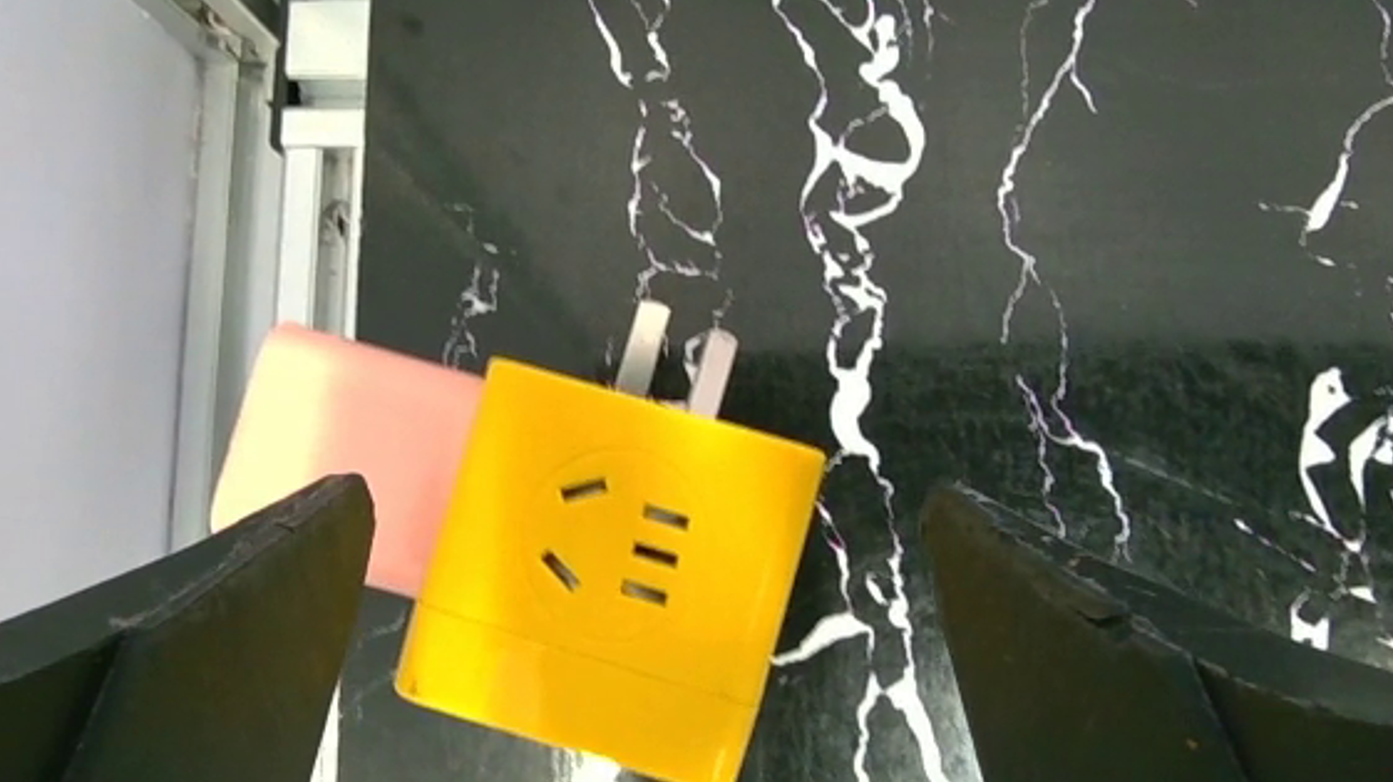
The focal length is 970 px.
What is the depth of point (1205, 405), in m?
0.214
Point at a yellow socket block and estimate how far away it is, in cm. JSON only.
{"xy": [619, 544], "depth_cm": 15.9}
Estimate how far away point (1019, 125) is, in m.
0.223
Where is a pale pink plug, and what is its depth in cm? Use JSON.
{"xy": [333, 405], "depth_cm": 17.4}
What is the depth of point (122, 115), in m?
0.236
